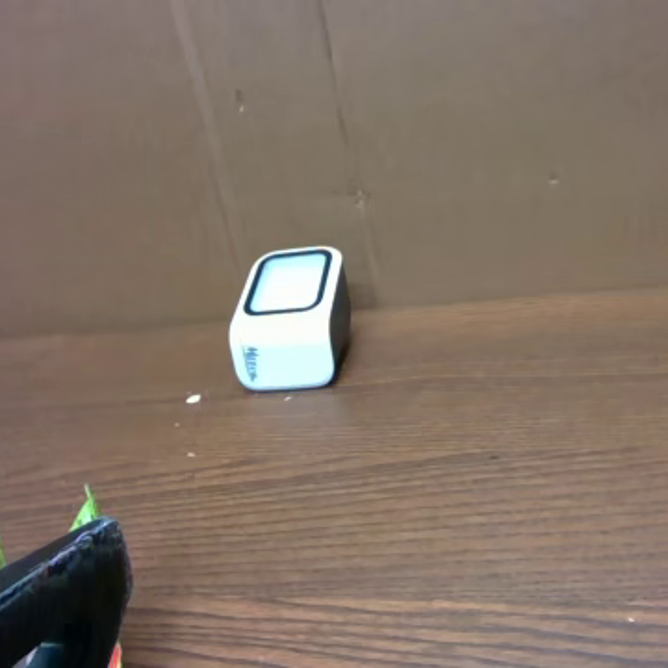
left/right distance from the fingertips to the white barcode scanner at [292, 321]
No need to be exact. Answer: Left: 0.11 m
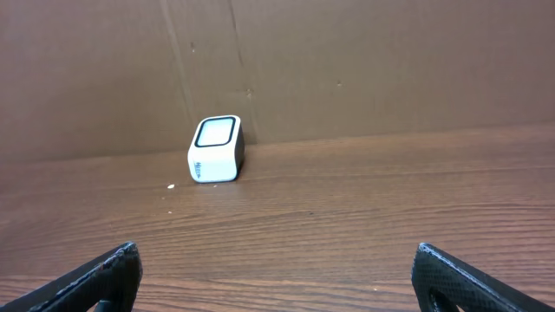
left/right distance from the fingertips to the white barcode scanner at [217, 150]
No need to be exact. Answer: Left: 0.11 m
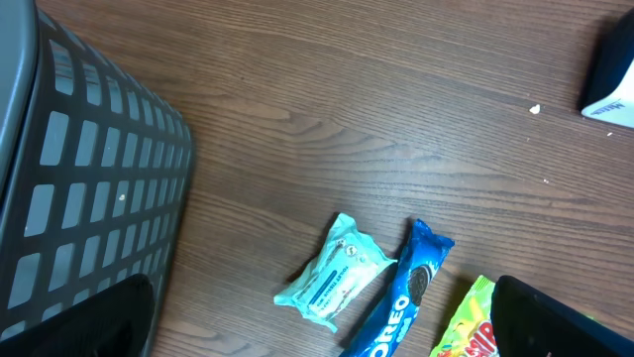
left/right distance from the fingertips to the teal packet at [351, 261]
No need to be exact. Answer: Right: 0.04 m
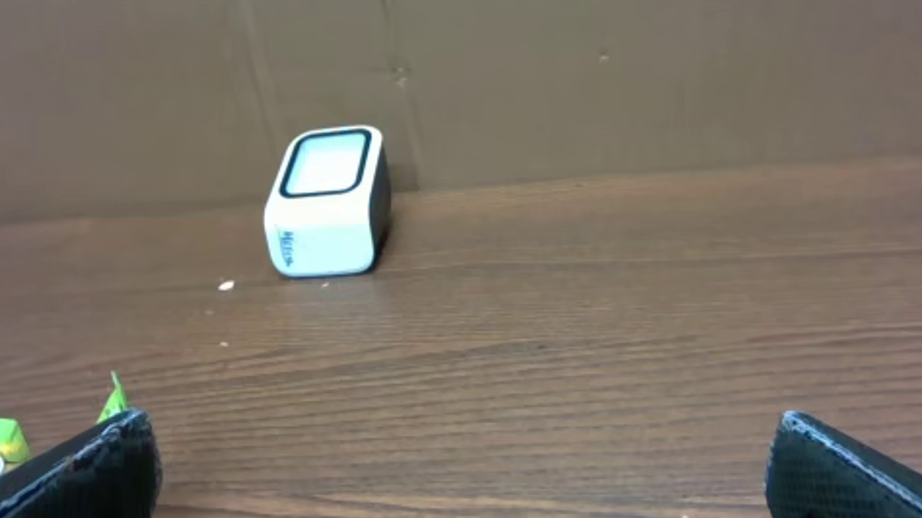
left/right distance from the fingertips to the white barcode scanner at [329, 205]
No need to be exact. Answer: Left: 0.11 m
